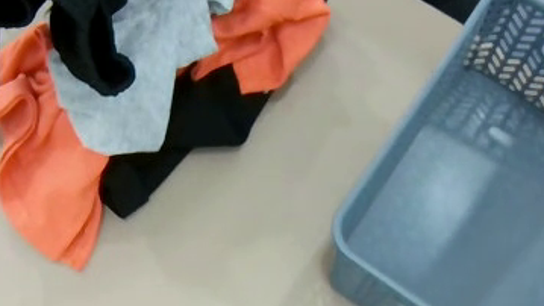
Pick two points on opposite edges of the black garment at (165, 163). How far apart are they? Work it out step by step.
True size ≈ 15.9 cm
Opposite edges: (121, 216), (236, 81)
Size in pixels = √((236 - 121)² + (216 - 81)²) = 177 px
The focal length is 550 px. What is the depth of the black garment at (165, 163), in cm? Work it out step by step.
Depth = focal length · true size / size in pixels = 550 · 15.9 / 177 = 49.4 cm
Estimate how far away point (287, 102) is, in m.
0.529
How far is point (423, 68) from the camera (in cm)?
55.2
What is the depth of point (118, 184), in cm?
47.0
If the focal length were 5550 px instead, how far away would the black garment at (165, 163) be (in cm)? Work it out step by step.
Depth = focal length · true size / size in pixels = 5550 · 15.9 / 177 = 498.6 cm
